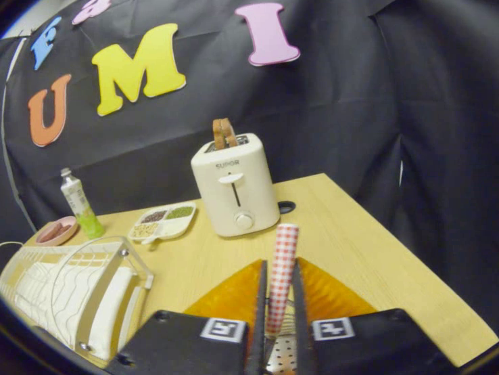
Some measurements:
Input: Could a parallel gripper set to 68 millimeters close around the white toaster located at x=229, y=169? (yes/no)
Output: No.
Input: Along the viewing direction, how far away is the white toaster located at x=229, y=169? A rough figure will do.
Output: About 12 inches.
